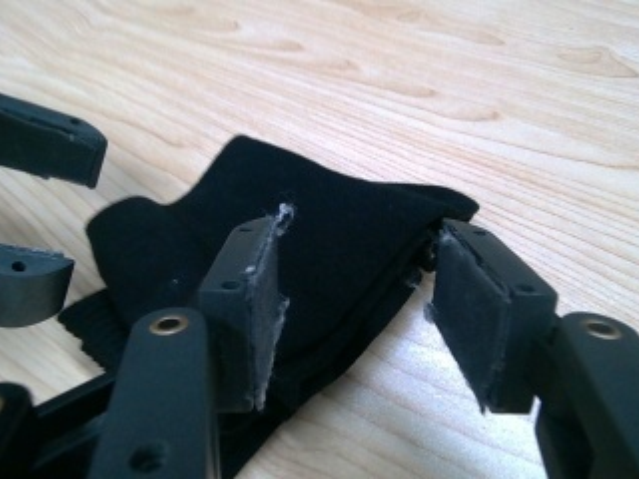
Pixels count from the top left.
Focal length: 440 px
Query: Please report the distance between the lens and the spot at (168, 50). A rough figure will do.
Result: about 26 cm
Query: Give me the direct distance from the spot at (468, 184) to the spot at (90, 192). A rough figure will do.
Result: about 17 cm
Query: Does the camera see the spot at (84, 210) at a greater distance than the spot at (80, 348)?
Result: yes
